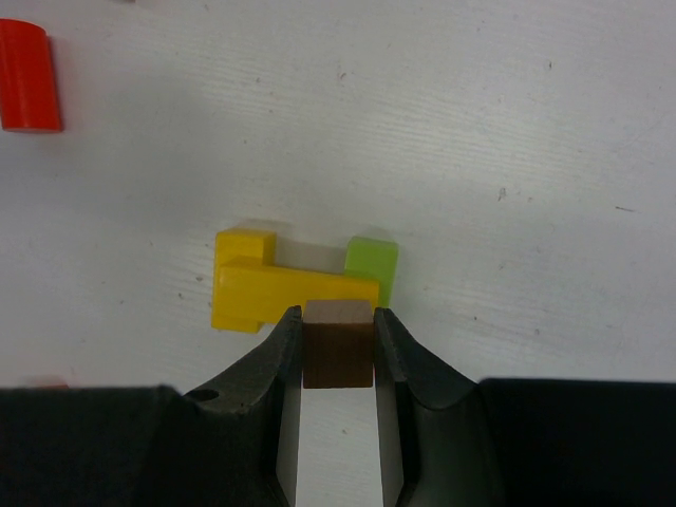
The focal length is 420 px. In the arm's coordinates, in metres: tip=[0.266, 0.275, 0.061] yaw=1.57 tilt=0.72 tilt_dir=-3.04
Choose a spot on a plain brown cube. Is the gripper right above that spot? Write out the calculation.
Plain brown cube: pixel (336, 324)
Where the gripper would land: (342, 310)
Error right in the picture ≈ 0.000 m
Error up in the picture ≈ 0.001 m
Picture right, in the arm's axes = (cos(yaw), sin(yaw)) = (cos(1.57), sin(1.57)) = (0.001, 1.000)
Picture up, in the arm's axes = (-sin(yaw), cos(yaw)) = (-1.000, 0.001)
Move = error right × picture right + error up × picture up = 0.000 × (0.001, 1.000) + 0.001 × (-1.000, 0.001) = (-0.001, 0.000) m
New position = tip + move = (0.266, 0.275) + (-0.001, 0.000) = (0.265, 0.275) m
Distance to move = √((-0.001)² + 0.000²) = 0.001 m
Lined up (within 0.02 m)? 0.001 < 0.02, so yes
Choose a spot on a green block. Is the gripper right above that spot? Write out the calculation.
Green block: pixel (372, 258)
Where the gripper would land: (342, 310)
Error right in the picture ≈ 0.009 m
Error up in the picture ≈ 0.011 m
Picture right, in the arm's axes = (cos(yaw), sin(yaw)) = (cos(1.57), sin(1.57)) = (0.001, 1.000)
Picture up, in the arm's axes = (-sin(yaw), cos(yaw)) = (-1.000, 0.001)
Move = error right × picture right + error up × picture up = 0.009 × (0.001, 1.000) + 0.011 × (-1.000, 0.001) = (-0.011, 0.009) m
New position = tip + move = (0.266, 0.275) + (-0.011, 0.009) = (0.255, 0.284) m
Distance to move = √((-0.011)² + 0.009²) = 0.014 m
Lined up (within 0.02 m)? 0.014 < 0.02, so yes
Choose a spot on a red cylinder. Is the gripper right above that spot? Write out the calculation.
Red cylinder: pixel (29, 102)
Where the gripper would land: (342, 310)
Error right in the picture ≈ -0.167 m
Error up in the picture ≈ 0.087 m
Picture right, in the arm's axes = (cos(yaw), sin(yaw)) = (cos(1.57), sin(1.57)) = (0.001, 1.000)
Picture up, in the arm's axes = (-sin(yaw), cos(yaw)) = (-1.000, 0.001)
Move = error right × picture right + error up × picture up = -0.167 × (0.001, 1.000) + 0.087 × (-1.000, 0.001) = (-0.087, -0.167) m
New position = tip + move = (0.266, 0.275) + (-0.087, -0.167) = (0.179, 0.108) m
Distance to move = √((-0.087)² + (-0.167)²) = 0.188 m
Lined up (within 0.02 m)? 0.188 ≥ 0.02, so no
